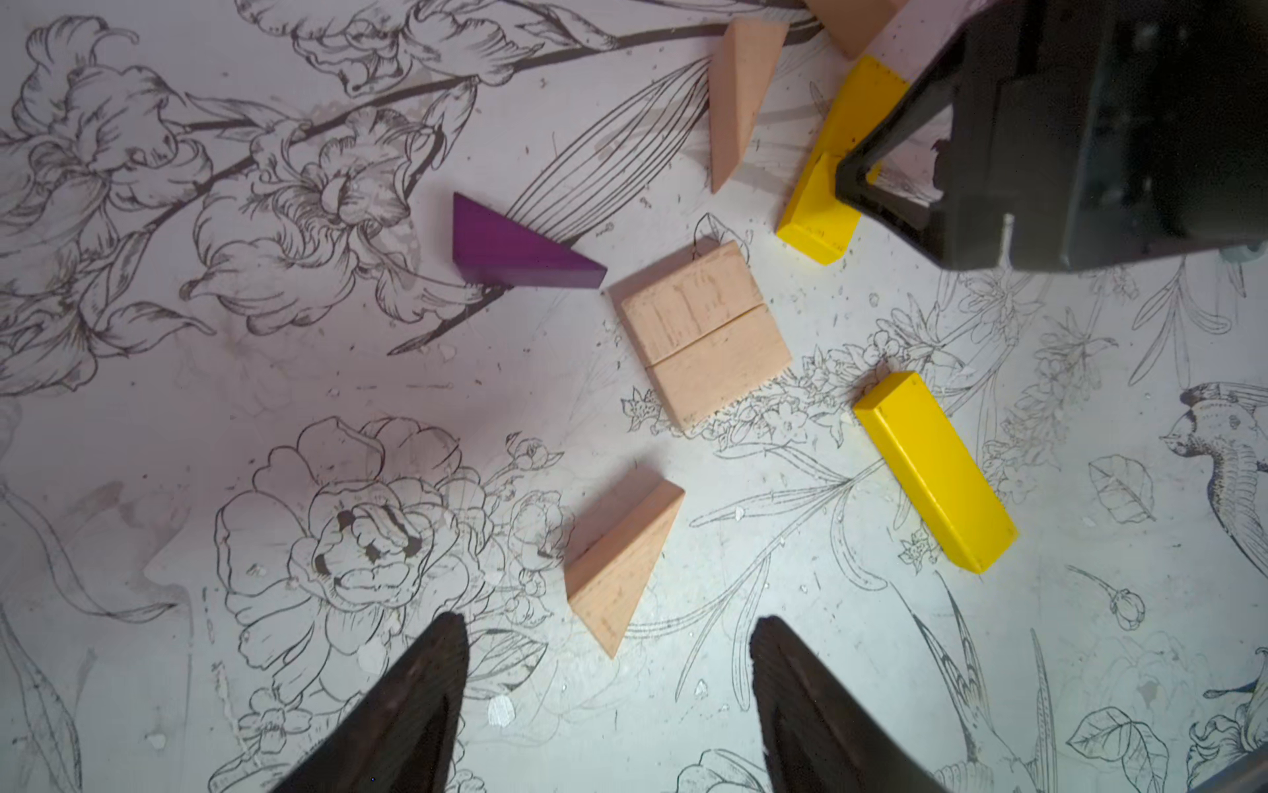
Question: How far away does the yellow bar at <900, 414> sit from the point where this was shot?
Answer: Relative to the camera, the yellow bar at <900, 414> sits at a depth of 206mm.

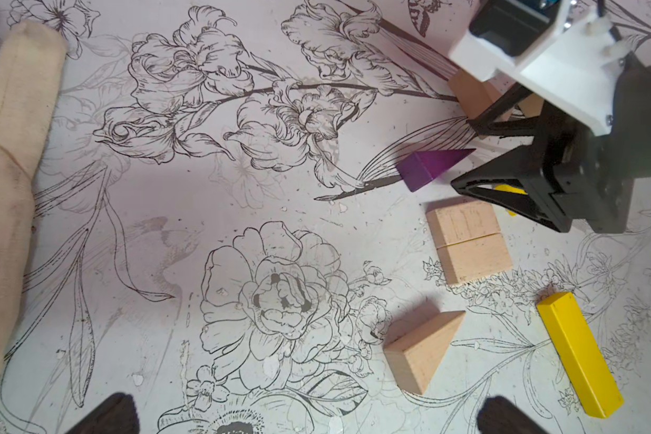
Question: How far away does the short yellow bar at <595, 386> sit from the point where this was shot?
Answer: Relative to the camera, the short yellow bar at <595, 386> sits at a depth of 289mm.

